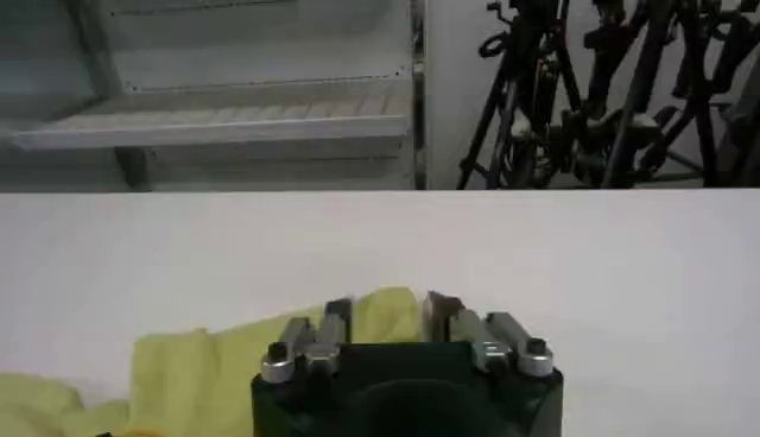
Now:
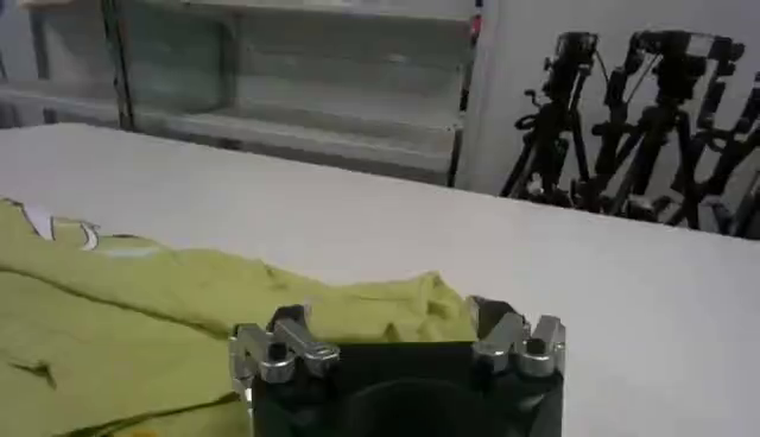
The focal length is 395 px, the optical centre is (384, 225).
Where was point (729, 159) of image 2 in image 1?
[740, 49]
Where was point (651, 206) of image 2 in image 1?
[653, 122]
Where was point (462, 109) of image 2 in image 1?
[418, 44]
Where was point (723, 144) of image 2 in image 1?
[728, 29]
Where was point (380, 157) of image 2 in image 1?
[319, 132]
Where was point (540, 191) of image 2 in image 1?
[531, 135]
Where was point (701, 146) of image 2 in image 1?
[707, 38]
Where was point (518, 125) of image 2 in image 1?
[482, 51]
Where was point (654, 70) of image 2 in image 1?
out of view
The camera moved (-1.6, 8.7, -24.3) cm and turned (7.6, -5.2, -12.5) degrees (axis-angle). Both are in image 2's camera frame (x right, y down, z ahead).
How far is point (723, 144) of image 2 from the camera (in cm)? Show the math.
Match in image 1: (728, 29)
Lens distortion: small
Corrected for the turn = (728, 29) rotated by (-7.6, 5.2, 12.5) degrees = (810, 160)
Shift in x = 810 - 723 = 87 px
Pixels from centre = 810 - 384 = 426 px
Depth = (focal length · move right - pixels from centre · move ahead) / shift = (395 · (-1.6) - 426 · (-24.3)) / 87 = (-632 - (-10351.8)) / 87 = 9719.8 / 87 = 111.7 cm
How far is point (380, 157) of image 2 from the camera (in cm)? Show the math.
Match in image 1: (319, 132)
Lens distortion: small
Corrected for the turn = (319, 132) rotated by (-7.6, 5.2, 12.5) degrees = (372, 179)
Shift in y = 179 - 157 = 22 px
Pixels from centre = 179 - 225 = -46 px
Depth = (focal length · move down - pixels from centre · move ahead) / shift = (395 · 8.7 - (-46) · (-24.3)) / 22 = (3436.5 - 1117.8) / 22 = 2318.7 / 22 = 105.4 cm
